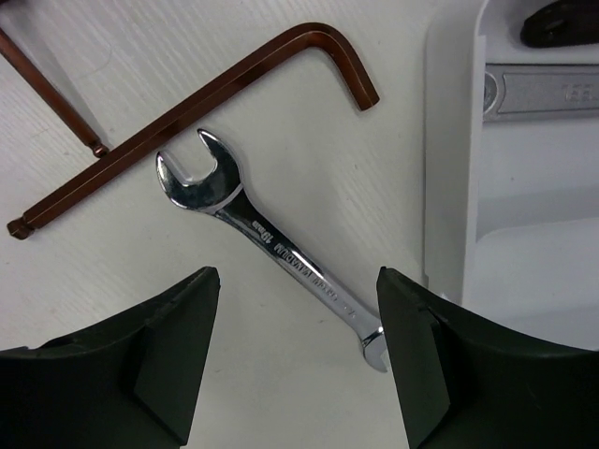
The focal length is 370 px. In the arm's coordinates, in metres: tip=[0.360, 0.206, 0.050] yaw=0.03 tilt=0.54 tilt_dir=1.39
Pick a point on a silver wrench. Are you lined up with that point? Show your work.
Silver wrench: pixel (520, 93)
Going straight down, the gripper lands at: (287, 238)
Offset right in the image ≈ 0.109 m
Offset up in the image ≈ 0.069 m
Image right, in the arm's axes = (cos(yaw), sin(yaw)) = (cos(0.03), sin(0.03)) = (1.000, 0.030)
Image up, in the arm's axes = (-sin(yaw), cos(yaw)) = (-0.030, 1.000)
Move = offset right · image right + offset up · image up = 0.109 · (1.000, 0.030) + 0.069 · (-0.030, 1.000) = (0.107, 0.072) m
Target = tip + move = (0.360, 0.206) + (0.107, 0.072) = (0.467, 0.278) m
Length of the move = √(0.107² + 0.072²) = 0.129 m
Lined up (within 0.02 m)? 0.129 ≥ 0.02, so no
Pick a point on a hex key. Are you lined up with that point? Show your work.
Hex key: pixel (304, 36)
Going straight down, the gripper lands at: (287, 238)
Offset right in the image ≈ 0.009 m
Offset up in the image ≈ 0.093 m
Image right, in the arm's axes = (cos(yaw), sin(yaw)) = (cos(0.03), sin(0.03)) = (1.000, 0.030)
Image up, in the arm's axes = (-sin(yaw), cos(yaw)) = (-0.030, 1.000)
Move = offset right · image right + offset up · image up = 0.009 · (1.000, 0.030) + 0.093 · (-0.030, 1.000) = (0.006, 0.093) m
Target = tip + move = (0.360, 0.206) + (0.006, 0.093) = (0.366, 0.299) m
Length of the move = √(0.006² + 0.093²) = 0.093 m
Lined up (within 0.02 m)? 0.093 ≥ 0.02, so no
